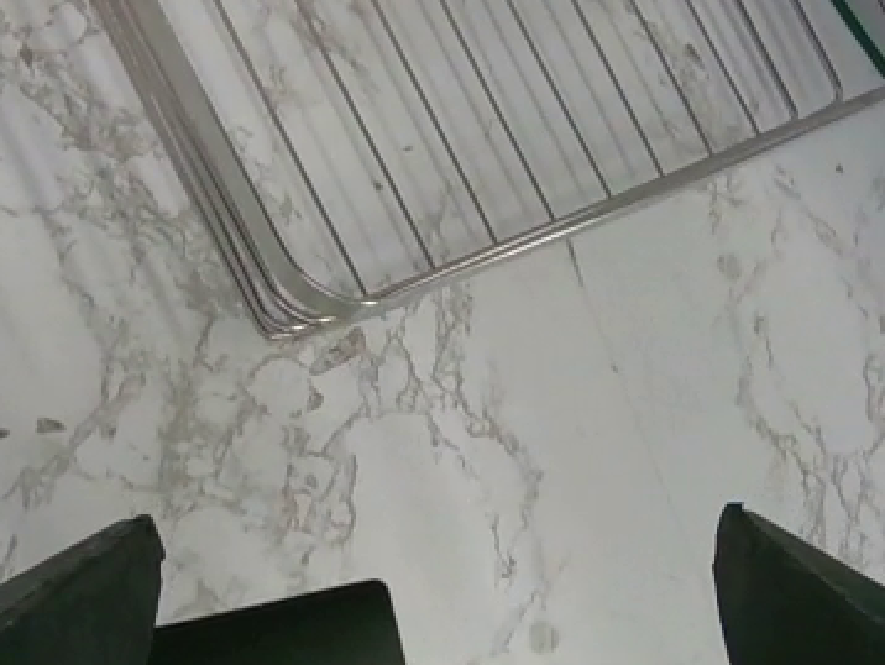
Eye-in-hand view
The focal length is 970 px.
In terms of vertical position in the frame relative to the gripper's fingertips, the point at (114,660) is further down.
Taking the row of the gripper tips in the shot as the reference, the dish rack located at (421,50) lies above it.
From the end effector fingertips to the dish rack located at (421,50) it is 31 cm.
